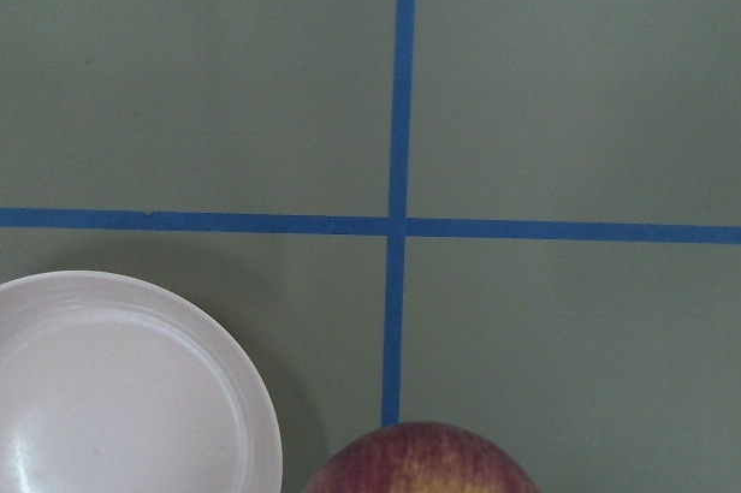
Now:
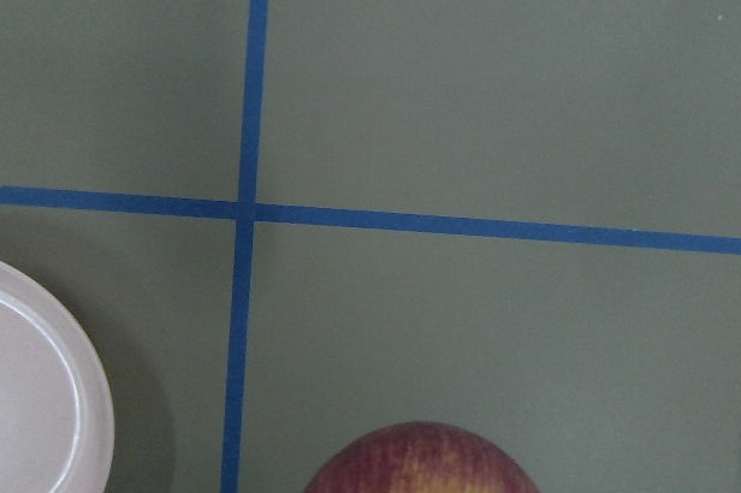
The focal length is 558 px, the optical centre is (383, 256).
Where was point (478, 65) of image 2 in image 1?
[629, 64]
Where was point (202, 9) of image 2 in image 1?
[348, 22]
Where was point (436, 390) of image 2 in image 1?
[596, 402]
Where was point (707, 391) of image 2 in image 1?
out of view
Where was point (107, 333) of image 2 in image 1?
[262, 358]
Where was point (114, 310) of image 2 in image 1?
[269, 335]
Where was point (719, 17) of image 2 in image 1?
out of view
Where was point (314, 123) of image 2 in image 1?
[464, 133]
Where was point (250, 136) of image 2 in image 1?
[400, 150]
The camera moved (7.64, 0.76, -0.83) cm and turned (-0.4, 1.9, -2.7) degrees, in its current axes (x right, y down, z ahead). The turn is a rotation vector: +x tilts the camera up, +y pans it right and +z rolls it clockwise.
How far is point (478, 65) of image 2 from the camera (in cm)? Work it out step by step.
Same point in image 1: (629, 64)
Lens distortion: small
With the camera's turn undone = (629, 64) rotated by (0.4, -1.9, 2.7) degrees = (616, 74)
Shift in x = 616 - 478 = 138 px
Pixels from centre = 616 - 383 = 233 px
Depth = (focal length * move right - pixels from centre * move ahead) / shift = (558 * 7.64 - 233 * (-0.83)) / 138 = (4263.12 - (-193.39)) / 138 = 4456.51 / 138 = 32.3 cm
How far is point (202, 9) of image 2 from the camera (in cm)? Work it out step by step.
Same point in image 1: (348, 22)
Lens distortion: small
With the camera's turn undone = (348, 22) rotated by (0.4, -1.9, 2.7) degrees = (340, 15)
Shift in x = 340 - 202 = 138 px
Pixels from centre = 340 - 383 = -43 px
Depth = (focal length * move right - pixels from centre * move ahead) / shift = (558 * 7.64 - (-43) * (-0.83)) / 138 = (4263.12 - 35.69) / 138 = 4227.43 / 138 = 30.6 cm
